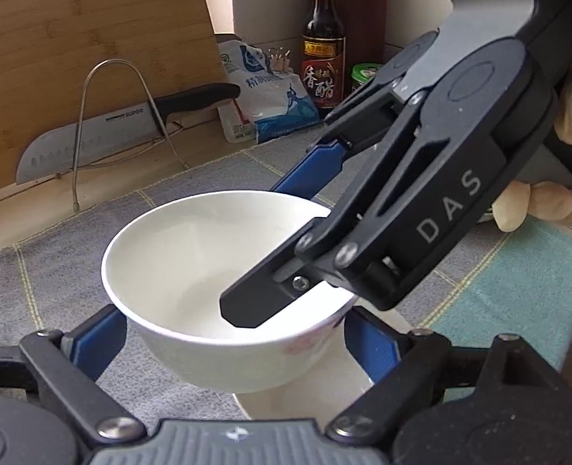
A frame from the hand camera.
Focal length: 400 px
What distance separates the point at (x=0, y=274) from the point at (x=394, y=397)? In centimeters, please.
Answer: Close to 36.7 cm.
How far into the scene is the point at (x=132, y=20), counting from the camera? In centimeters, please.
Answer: About 40.1 cm from the camera.
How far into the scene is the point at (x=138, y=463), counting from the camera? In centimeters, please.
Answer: That's 4.8 cm.
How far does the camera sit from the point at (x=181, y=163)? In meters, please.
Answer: The point at (x=181, y=163) sits about 0.486 m away.
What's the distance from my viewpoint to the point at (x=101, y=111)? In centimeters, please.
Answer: Roughly 39.5 cm.
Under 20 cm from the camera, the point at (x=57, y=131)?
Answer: no
